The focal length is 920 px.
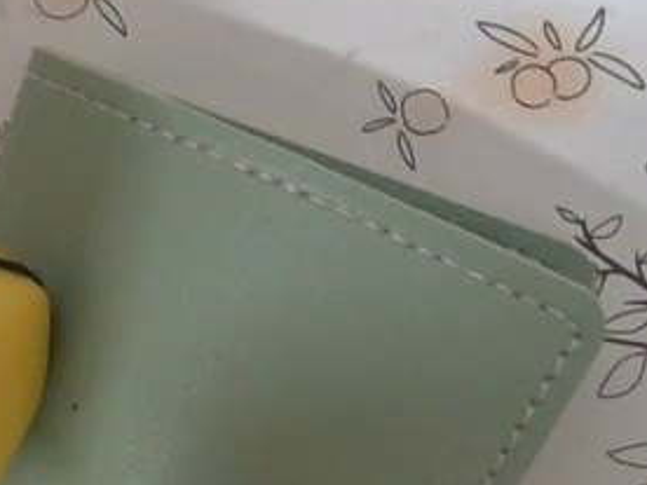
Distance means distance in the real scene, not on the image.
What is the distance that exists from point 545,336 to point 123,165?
0.157 feet

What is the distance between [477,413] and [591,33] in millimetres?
48

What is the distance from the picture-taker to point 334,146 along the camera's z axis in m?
0.119

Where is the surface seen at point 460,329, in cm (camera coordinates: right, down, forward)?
(1.4, 0.9, 9.6)

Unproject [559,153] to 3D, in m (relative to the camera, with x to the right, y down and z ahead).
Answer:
(0.027, -0.010, 0.115)

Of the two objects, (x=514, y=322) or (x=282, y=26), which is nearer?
(x=514, y=322)

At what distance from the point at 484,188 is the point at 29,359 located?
0.191 ft

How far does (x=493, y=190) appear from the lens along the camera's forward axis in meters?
0.117

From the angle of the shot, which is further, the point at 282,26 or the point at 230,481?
the point at 282,26

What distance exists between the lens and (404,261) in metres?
0.096

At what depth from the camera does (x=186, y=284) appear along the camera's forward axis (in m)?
0.098

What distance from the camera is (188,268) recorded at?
97 mm

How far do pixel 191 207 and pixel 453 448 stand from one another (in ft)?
0.123

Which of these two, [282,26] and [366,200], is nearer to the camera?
[366,200]

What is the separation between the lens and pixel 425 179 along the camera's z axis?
0.118 metres

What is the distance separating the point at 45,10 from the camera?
4.93 inches

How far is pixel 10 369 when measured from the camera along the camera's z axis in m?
0.091

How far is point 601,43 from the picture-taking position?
0.114 metres

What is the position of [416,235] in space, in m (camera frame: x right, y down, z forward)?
(0.009, -0.001, 0.096)

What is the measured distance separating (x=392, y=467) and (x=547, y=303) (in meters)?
0.023

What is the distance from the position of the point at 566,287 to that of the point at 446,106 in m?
0.031
